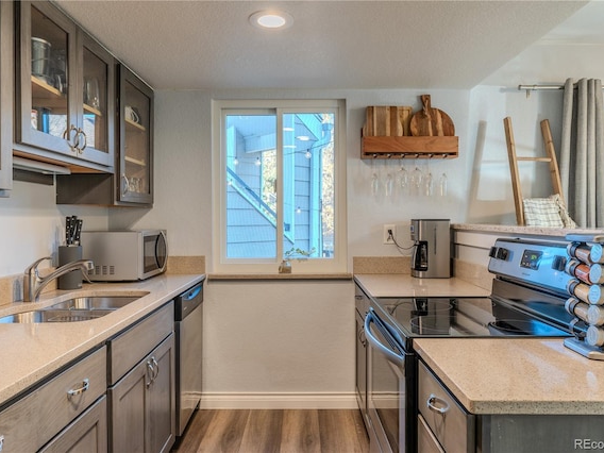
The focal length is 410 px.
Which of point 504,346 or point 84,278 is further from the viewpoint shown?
point 84,278

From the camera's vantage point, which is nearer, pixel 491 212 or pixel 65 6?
pixel 65 6

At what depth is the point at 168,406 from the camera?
200 centimetres

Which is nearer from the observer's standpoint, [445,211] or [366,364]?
[366,364]

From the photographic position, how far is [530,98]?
279cm

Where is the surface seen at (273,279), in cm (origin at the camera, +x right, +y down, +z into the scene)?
(-19, 35, 269)

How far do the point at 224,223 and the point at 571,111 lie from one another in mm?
2442

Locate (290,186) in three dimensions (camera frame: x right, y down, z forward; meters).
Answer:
(-0.08, -0.27, 2.80)

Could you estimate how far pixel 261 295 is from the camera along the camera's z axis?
269 cm

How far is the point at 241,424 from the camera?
2462mm

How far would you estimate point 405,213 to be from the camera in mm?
2715

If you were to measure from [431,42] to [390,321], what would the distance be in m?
1.33

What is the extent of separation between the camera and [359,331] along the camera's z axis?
95.9 inches

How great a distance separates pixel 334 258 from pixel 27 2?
2077 millimetres

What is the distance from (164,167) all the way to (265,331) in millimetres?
1278

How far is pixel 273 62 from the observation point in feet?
7.12

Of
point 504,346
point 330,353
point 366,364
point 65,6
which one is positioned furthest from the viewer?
point 330,353

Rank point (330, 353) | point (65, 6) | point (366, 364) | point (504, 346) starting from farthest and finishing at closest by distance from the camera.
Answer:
1. point (330, 353)
2. point (366, 364)
3. point (65, 6)
4. point (504, 346)

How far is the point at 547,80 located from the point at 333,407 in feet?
8.67

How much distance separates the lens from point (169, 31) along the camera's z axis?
180 centimetres

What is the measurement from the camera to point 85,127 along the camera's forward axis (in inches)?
71.0

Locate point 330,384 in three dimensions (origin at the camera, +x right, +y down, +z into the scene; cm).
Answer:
(19, 104, 269)

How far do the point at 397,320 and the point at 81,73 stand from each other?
166 cm
